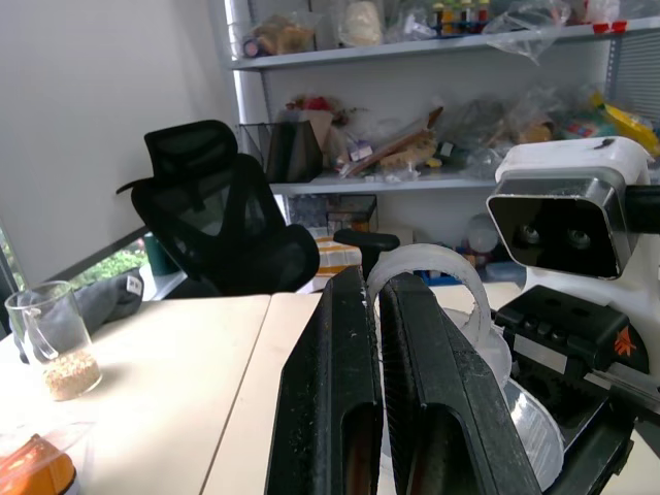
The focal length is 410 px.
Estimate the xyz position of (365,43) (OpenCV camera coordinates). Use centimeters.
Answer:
(11.5, -69.8, 136.5)

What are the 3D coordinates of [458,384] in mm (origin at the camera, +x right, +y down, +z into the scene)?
(20, 21, 63)

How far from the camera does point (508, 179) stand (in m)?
0.145

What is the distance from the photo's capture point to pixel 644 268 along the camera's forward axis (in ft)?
0.472

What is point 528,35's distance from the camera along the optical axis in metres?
1.208

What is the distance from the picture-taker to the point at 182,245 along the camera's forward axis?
1.122 meters

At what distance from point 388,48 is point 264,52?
17.41 inches

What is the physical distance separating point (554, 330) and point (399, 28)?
1.438m

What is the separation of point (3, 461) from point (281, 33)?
143.2 cm

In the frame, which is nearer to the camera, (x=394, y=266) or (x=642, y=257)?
(x=394, y=266)

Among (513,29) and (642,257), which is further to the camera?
(513,29)

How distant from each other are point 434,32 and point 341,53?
0.308 meters

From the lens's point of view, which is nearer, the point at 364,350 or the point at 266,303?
the point at 364,350

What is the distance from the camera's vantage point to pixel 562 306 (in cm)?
14.7

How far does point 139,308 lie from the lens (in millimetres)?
641

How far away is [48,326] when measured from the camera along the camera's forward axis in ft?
1.455

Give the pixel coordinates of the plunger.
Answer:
(439, 278)

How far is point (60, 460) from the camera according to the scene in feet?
1.020
